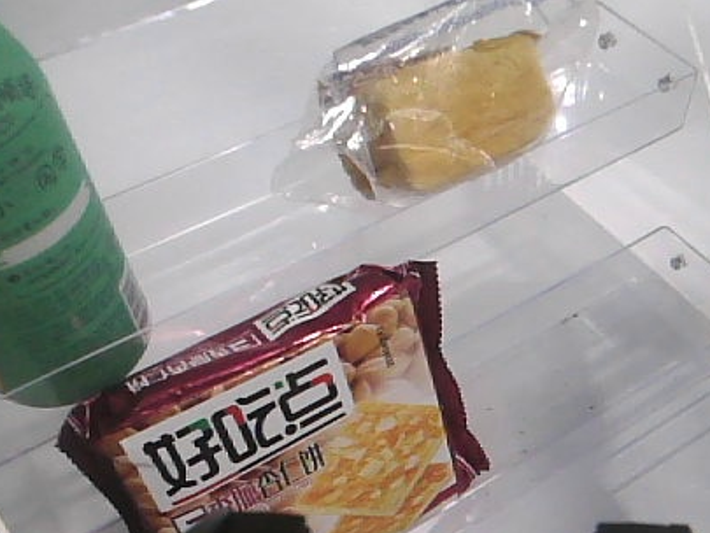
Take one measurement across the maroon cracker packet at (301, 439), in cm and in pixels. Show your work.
Real size ≈ 13.6 cm
Edges: (127, 523), (447, 369)
Size in the image = √((447 − 127)² + (523 − 369)²) = 355 px
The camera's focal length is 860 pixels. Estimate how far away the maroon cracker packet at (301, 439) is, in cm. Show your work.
Distance = focal length × real size ÷ size in the image = 860 × 13.6 ÷ 355 = 32.9 cm
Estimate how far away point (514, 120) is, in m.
0.346
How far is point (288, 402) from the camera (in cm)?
31.5
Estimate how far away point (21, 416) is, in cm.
31.1
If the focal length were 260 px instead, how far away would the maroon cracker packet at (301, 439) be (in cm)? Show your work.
Distance = focal length × real size ÷ size in the image = 260 × 13.6 ÷ 355 = 10.0 cm
